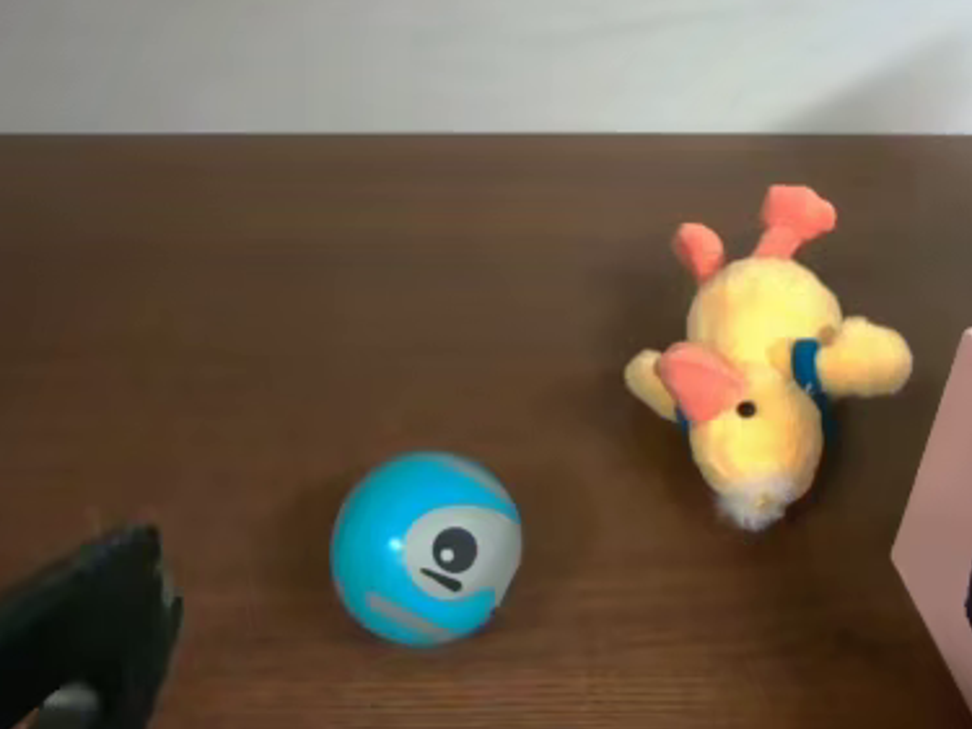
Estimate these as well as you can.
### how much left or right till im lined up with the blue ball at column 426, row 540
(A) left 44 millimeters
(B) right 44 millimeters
(A)

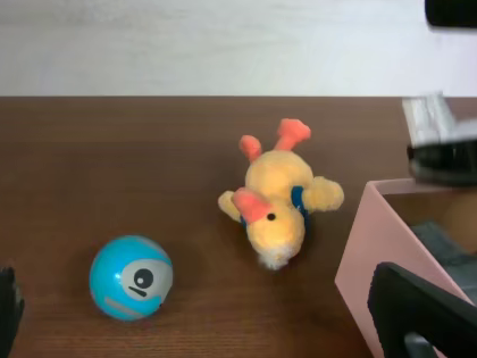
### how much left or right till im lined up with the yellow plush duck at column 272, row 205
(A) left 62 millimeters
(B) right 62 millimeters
(B)

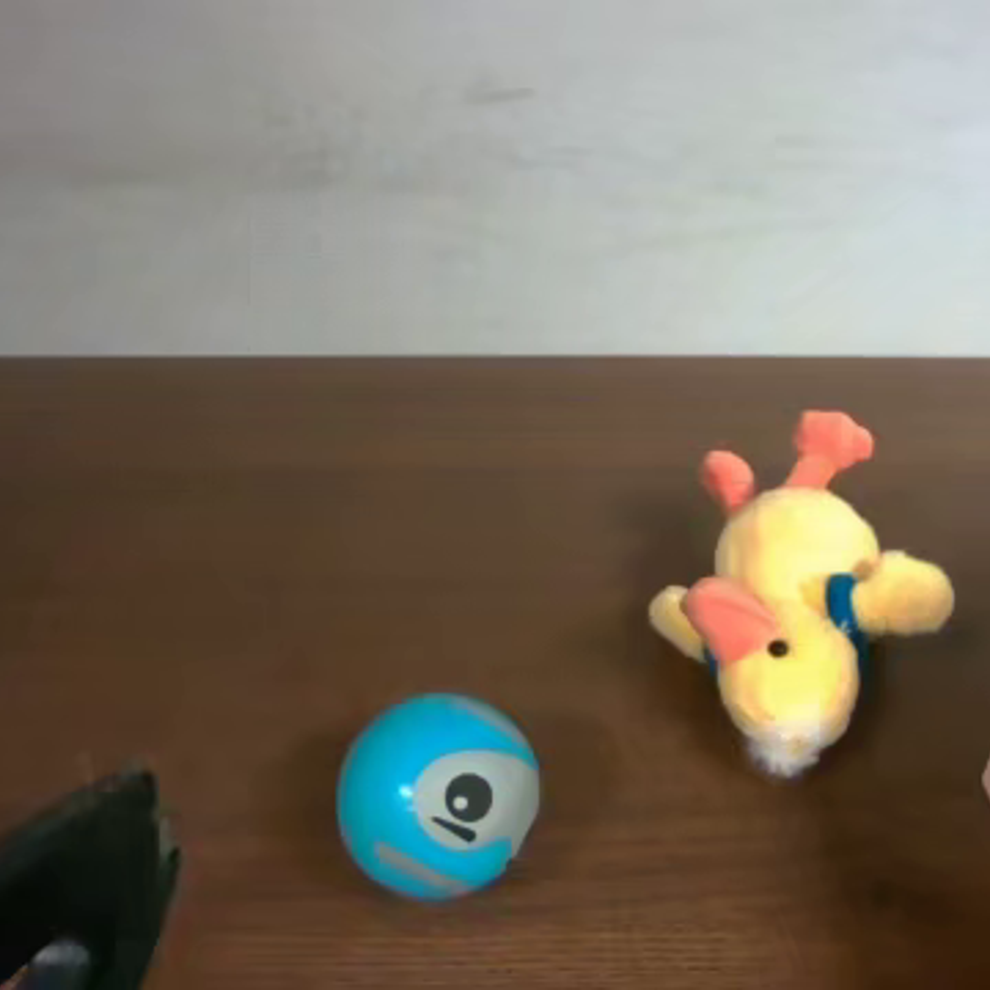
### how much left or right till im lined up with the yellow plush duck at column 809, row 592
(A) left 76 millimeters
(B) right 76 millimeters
(B)

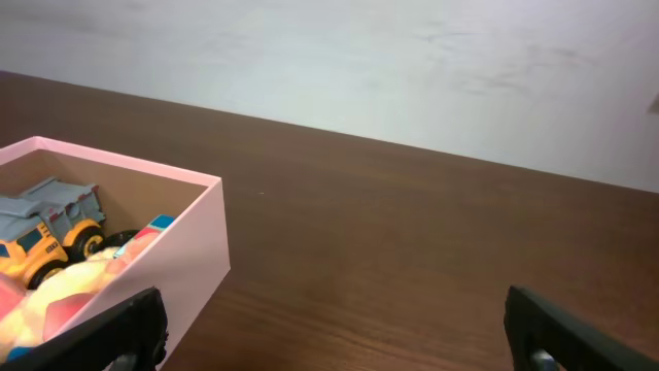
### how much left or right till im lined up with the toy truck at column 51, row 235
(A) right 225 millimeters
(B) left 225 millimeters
(B)

